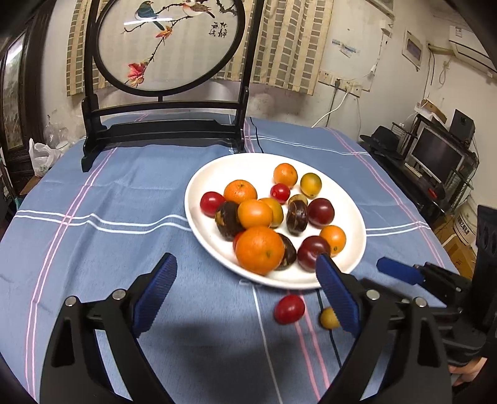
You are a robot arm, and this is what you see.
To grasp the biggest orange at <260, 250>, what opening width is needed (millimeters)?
Best guess: 45 millimeters.
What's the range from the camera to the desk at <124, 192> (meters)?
0.258 meters from the camera.
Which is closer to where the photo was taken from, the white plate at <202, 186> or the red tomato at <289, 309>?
the red tomato
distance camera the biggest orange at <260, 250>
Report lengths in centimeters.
Approximately 15.5 centimeters.
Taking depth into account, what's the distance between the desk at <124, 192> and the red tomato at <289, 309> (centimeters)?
Around 27.9 centimeters.
